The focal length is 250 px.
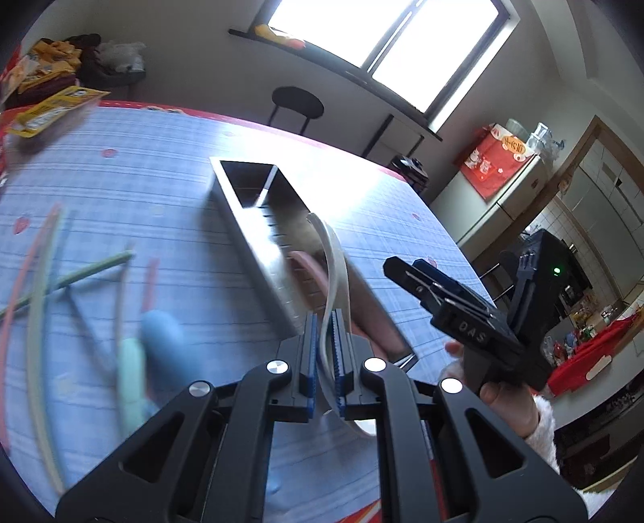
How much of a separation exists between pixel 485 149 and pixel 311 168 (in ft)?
5.727

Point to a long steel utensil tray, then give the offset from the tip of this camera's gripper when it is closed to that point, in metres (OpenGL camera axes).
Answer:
(258,249), offset (-0.050, 0.042, -0.064)

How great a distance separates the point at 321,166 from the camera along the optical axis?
1.545 ft

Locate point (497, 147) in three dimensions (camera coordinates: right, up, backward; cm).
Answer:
(130.5, 82.6, -136.9)

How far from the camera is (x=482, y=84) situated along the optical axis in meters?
1.186

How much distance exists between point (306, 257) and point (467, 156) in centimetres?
194.6

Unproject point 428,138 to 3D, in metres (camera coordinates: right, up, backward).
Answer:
(0.763, 0.863, -1.521)

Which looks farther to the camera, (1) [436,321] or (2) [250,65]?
(2) [250,65]

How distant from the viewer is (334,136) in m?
1.336

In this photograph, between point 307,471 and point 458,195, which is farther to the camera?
point 458,195

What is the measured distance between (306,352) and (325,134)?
142.9 cm

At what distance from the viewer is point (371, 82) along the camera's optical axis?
117.7 cm

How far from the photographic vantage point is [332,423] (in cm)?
16.4

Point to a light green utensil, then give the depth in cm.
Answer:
[131,381], 10.9 cm

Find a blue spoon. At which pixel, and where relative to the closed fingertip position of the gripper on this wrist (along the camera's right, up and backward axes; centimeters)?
[164, 338], offset (-9.9, -1.6, 0.3)

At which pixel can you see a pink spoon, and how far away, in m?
[316, 271], 0.246 m

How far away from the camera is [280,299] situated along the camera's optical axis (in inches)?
6.78

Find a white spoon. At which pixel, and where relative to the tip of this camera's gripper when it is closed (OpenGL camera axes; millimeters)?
[336, 266], offset (8, 30, -5)

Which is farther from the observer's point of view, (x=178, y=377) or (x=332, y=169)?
(x=332, y=169)

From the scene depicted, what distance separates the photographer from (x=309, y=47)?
2.970 feet

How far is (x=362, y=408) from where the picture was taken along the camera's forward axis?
0.218ft

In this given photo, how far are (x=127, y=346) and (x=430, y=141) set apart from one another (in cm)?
193.4
